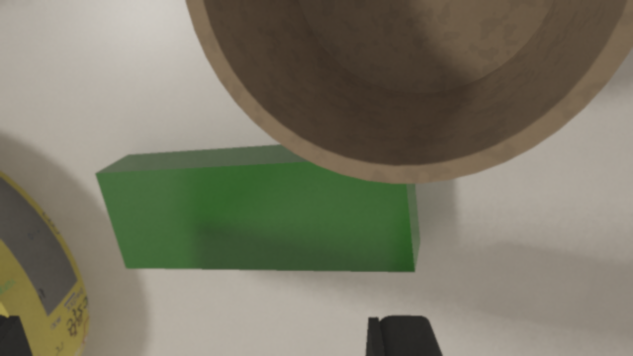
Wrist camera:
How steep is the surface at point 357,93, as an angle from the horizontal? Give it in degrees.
84
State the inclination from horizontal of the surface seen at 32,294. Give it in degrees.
85
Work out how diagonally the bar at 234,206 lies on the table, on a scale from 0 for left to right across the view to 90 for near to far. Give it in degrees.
9
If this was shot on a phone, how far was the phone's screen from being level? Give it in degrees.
27
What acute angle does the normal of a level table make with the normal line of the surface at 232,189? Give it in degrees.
0
